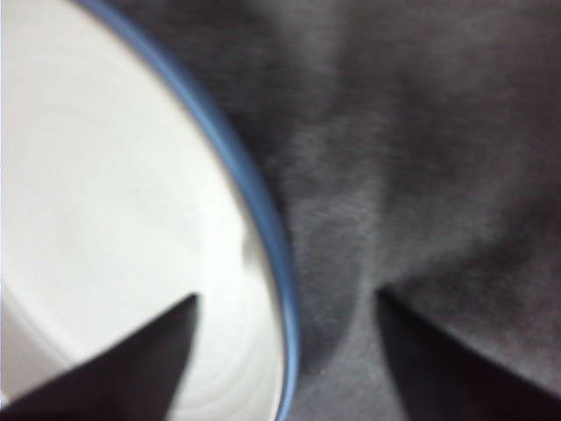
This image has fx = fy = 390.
* **forward reach from the fingertips to the white plate at 106,194:** 42 mm
* **lateral correction for the white plate at 106,194:** Left
* **Wrist-cam up/down from the gripper axis toward the white plate at 106,194:** Up
